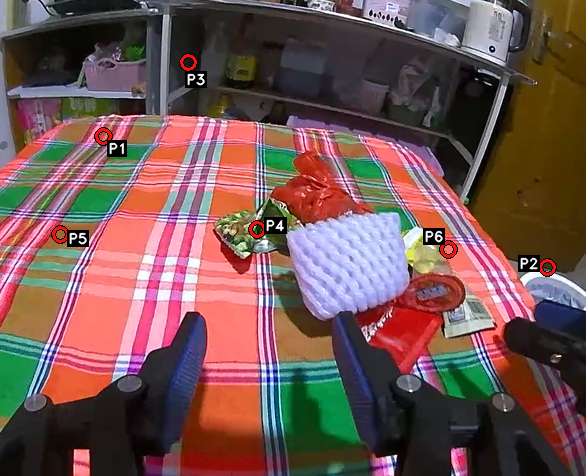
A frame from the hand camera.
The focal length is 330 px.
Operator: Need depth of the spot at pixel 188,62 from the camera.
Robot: The camera is separated from the spot at pixel 188,62 by 1007 millimetres.
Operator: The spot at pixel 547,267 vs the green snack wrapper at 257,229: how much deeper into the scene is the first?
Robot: In this image, the spot at pixel 547,267 is behind the green snack wrapper at 257,229 by roughly 1011 millimetres.
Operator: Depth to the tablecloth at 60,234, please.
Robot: Relative to the camera, the tablecloth at 60,234 sits at a depth of 227 millimetres.
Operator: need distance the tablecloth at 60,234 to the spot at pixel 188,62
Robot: The actual distance between the tablecloth at 60,234 and the spot at pixel 188,62 is close to 1010 millimetres.
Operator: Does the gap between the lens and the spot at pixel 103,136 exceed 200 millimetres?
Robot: Yes
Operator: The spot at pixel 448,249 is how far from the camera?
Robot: The spot at pixel 448,249 lies at roughly 307 millimetres from the camera.
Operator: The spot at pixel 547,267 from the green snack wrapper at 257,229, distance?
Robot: The distance separating the spot at pixel 547,267 and the green snack wrapper at 257,229 is roughly 1613 millimetres.
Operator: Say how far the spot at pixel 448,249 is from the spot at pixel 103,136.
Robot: The spot at pixel 448,249 and the spot at pixel 103,136 sit about 445 millimetres from each other.
